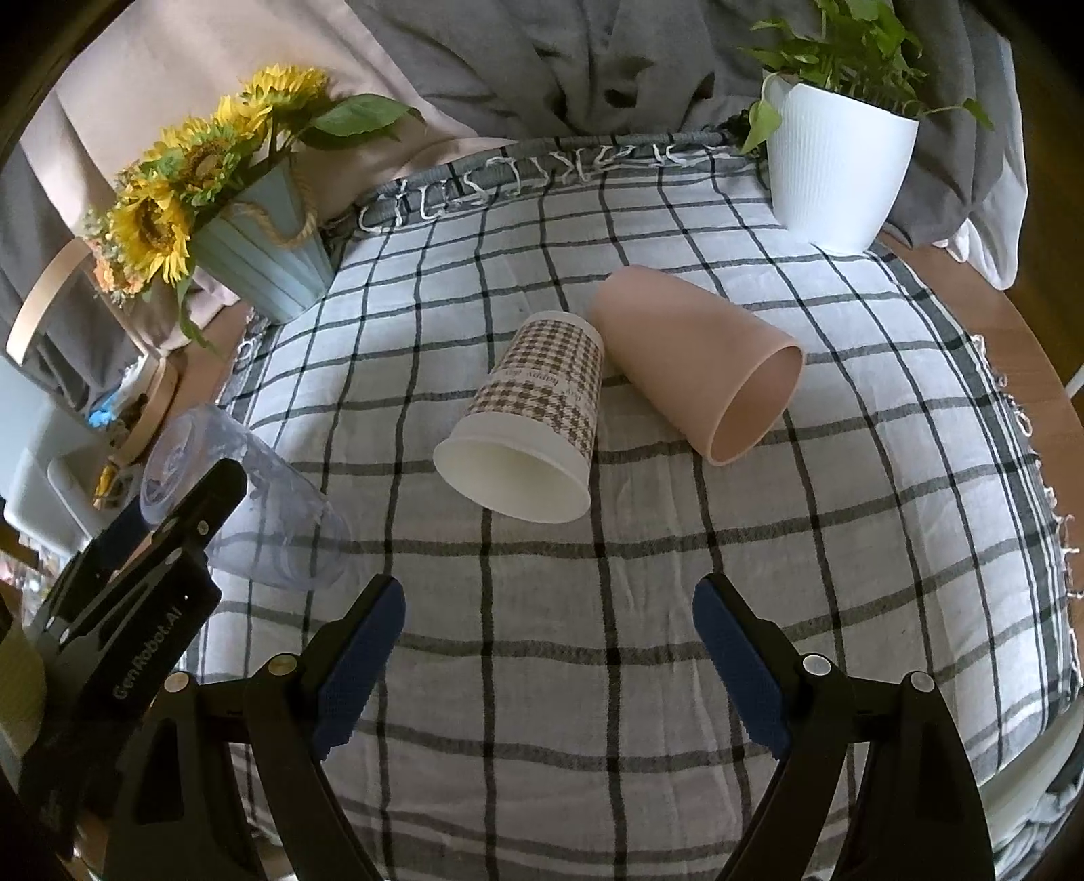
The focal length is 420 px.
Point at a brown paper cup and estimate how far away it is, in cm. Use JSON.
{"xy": [517, 454], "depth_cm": 16.8}
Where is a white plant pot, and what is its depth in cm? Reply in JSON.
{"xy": [811, 154], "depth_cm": 20.5}
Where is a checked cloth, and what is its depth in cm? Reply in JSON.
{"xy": [551, 723], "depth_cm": 16.5}
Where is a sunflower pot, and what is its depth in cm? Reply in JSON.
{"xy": [261, 246], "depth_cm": 28.4}
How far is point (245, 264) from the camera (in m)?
0.286
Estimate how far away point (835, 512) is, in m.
0.181
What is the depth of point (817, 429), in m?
0.204
